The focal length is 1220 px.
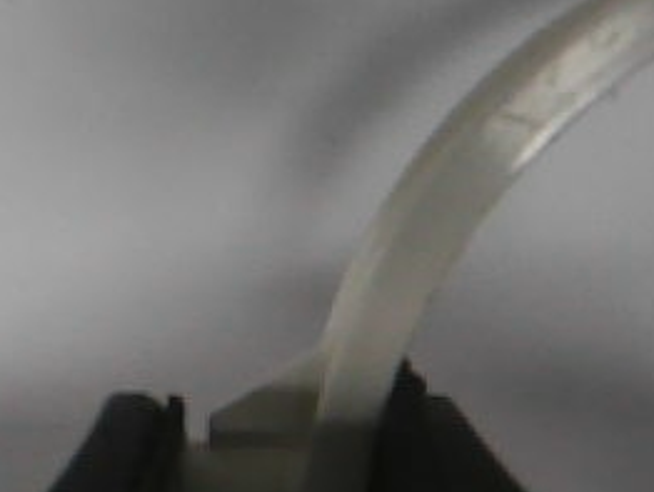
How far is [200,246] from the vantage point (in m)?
0.172

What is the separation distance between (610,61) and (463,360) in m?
0.069

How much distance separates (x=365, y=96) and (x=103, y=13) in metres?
0.038

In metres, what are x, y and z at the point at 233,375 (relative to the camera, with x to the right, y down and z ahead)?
(-0.013, 0.019, 0.175)

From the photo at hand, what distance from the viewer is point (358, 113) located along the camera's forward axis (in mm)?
173

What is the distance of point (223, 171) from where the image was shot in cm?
17.1

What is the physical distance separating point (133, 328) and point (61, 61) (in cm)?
3.9

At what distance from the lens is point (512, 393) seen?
177mm

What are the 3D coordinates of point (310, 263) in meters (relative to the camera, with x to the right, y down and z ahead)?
(-0.002, 0.002, 0.174)

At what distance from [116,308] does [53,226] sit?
0.015 metres

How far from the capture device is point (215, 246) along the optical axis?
6.80 inches

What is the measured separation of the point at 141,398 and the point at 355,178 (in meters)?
0.063

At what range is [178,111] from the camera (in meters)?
0.170

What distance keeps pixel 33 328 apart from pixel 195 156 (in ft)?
0.109

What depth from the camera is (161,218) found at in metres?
0.171

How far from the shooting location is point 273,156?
0.564 ft

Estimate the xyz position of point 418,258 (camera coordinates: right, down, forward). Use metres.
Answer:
(0.009, 0.001, 0.117)

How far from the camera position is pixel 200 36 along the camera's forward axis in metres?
0.169
